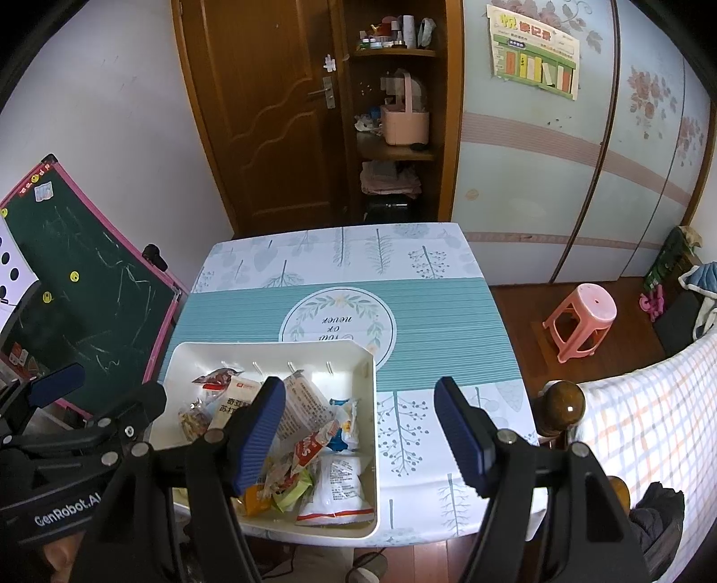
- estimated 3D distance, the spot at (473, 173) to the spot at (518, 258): 56.1 cm
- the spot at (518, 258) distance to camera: 121.1 cm
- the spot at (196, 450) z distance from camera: 6.8 cm
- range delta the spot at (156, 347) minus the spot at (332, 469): 35.1 cm
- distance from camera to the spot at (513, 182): 89.4 cm
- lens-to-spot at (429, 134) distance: 89.5 cm
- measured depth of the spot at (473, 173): 88.2 cm
